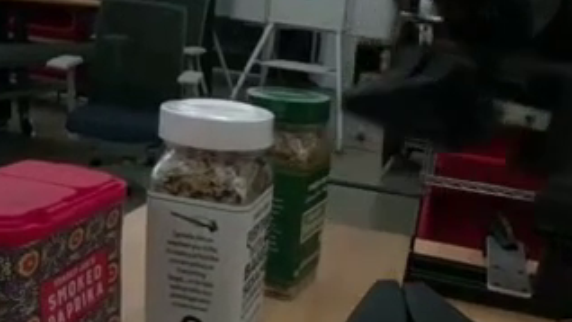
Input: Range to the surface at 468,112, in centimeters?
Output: Roughly 34.5 centimeters from the viewpoint.
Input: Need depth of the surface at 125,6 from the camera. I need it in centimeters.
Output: The depth is 338.1 centimeters.
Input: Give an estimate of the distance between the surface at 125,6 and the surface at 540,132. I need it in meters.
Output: About 3.333 meters.
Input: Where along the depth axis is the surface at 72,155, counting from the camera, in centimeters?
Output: Around 378.4 centimeters.
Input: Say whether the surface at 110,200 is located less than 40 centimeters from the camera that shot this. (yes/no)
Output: yes
